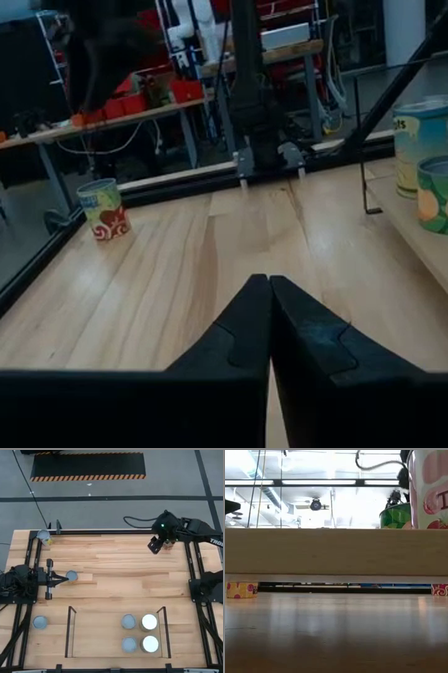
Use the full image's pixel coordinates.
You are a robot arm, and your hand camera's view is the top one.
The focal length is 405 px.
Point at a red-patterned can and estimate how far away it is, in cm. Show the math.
Position in the image: (103, 208)
Edge pixels: (86, 215), (121, 203)
Size in pixels = √((121 - 86)² + (215 - 203)²) = 37 px
True size ≈ 5.9 cm
Depth = focal length × true size / size in pixels = 405 × 5.9 / 37 = 64.6 cm
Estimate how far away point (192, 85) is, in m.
2.609
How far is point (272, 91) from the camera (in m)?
0.690
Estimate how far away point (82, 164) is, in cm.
342.9
